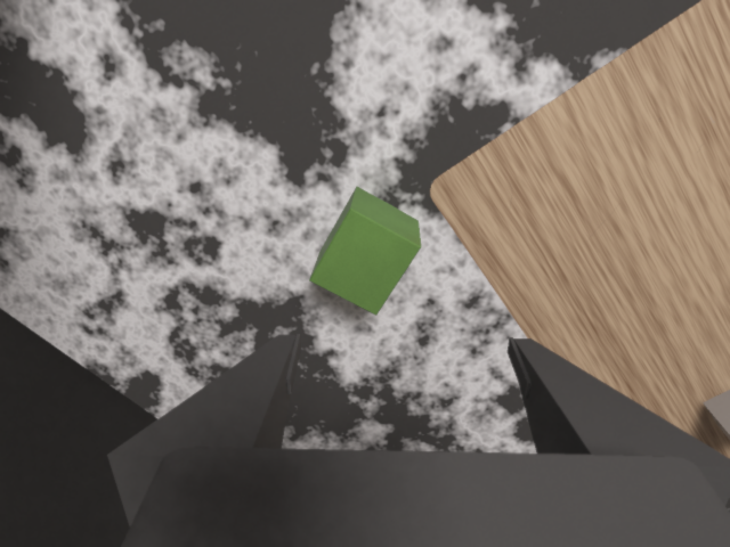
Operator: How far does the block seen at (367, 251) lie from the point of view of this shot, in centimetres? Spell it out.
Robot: Twenty-seven centimetres.
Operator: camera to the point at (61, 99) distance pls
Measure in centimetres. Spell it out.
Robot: Twenty-nine centimetres.
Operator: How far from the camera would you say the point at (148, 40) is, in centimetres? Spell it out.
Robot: Twenty-seven centimetres.
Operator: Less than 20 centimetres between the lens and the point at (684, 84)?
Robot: No.
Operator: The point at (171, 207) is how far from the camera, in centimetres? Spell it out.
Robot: Thirty-one centimetres.
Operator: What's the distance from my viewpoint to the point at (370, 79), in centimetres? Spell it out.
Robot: Twenty-seven centimetres.
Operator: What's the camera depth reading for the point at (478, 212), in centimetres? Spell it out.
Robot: Thirty centimetres.
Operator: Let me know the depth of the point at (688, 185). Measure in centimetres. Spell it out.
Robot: Twenty-nine centimetres.
